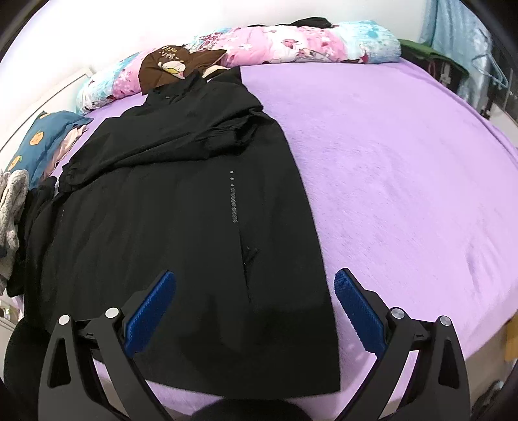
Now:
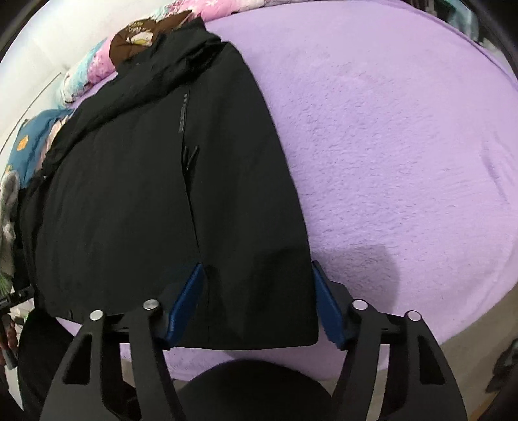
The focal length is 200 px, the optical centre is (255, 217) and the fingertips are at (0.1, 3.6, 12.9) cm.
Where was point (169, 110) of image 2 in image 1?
[218, 186]
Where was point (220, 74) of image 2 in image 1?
[268, 159]
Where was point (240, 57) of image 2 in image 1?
[284, 139]
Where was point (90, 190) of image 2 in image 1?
[128, 243]
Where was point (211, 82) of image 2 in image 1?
[260, 167]
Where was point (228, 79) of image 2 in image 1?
[276, 167]
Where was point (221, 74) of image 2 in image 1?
[269, 159]
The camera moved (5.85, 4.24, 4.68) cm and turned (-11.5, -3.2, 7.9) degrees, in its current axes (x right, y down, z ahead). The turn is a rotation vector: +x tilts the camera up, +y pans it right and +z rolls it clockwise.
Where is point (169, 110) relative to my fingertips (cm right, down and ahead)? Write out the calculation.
Same point in image 1: (218, 186)
Lens distortion: too large to triangulate
Depth by eye ≈ 19.9 cm
Right of the camera ≈ -10.3 cm
Down from the camera ≈ -12.8 cm
Offset = (right, down, depth) - fingertips = (-10.3, -12.8, 19.9) - (0.1, 3.6, 12.9) = (-10.4, -16.4, 7.0) cm
Between the fingers? no
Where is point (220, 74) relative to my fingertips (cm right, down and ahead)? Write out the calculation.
Same point in image 1: (268, 159)
Lens distortion: too large to triangulate
Depth by eye ≈ 18.5 cm
Right of the camera ≈ -4.0 cm
Down from the camera ≈ -16.4 cm
Offset = (right, down, depth) - fingertips = (-4.0, -16.4, 18.5) - (0.1, 3.6, 12.9) = (-4.1, -20.0, 5.6) cm
Between the fingers? no
